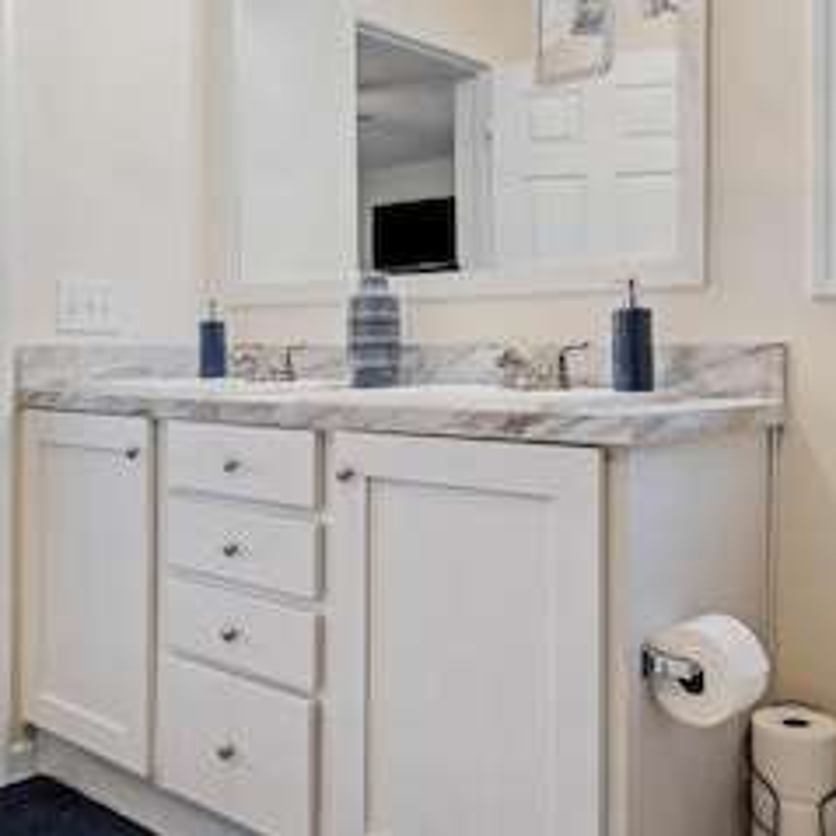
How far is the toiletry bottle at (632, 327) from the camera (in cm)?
168.7
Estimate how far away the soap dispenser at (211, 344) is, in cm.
238.3
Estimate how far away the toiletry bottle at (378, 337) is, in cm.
200.8
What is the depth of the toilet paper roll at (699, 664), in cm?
128.2
